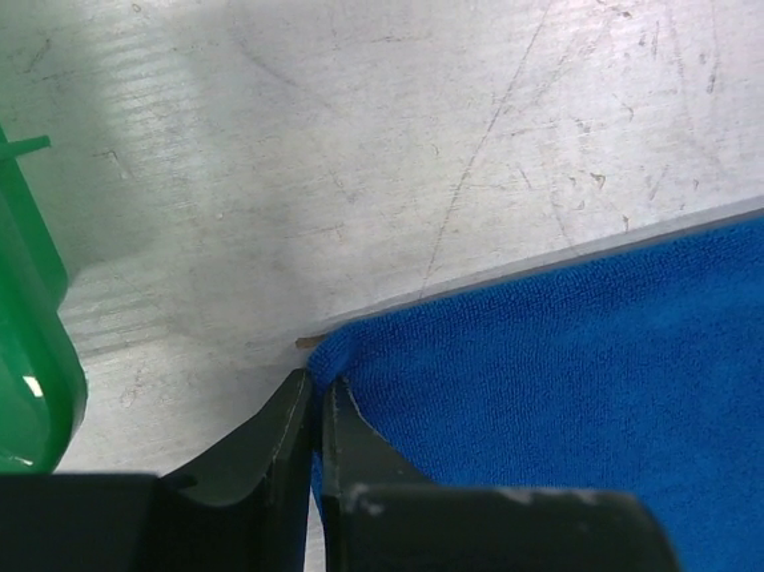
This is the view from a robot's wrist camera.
distance gripper fingertips→the blue towel at x=578, y=399? Report lengths in mm.
86 millimetres

Which way to the green tray at x=5, y=306 from the tool tip, left or right?
left

Depth reading at the green tray at x=5, y=306? Report lengths in mm.
70 millimetres

